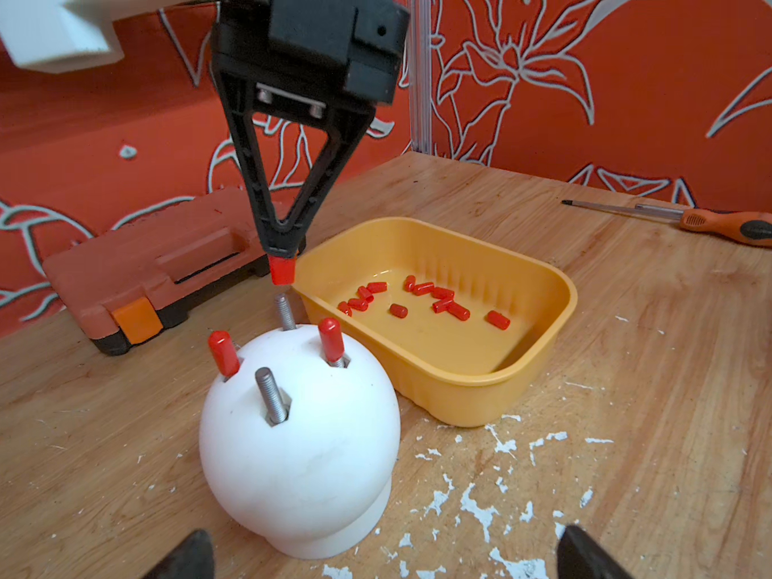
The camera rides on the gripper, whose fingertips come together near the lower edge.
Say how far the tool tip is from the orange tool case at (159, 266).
around 16.7 in
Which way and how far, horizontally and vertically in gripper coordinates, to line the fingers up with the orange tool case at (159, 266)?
9.6 in left / 1.7 in down
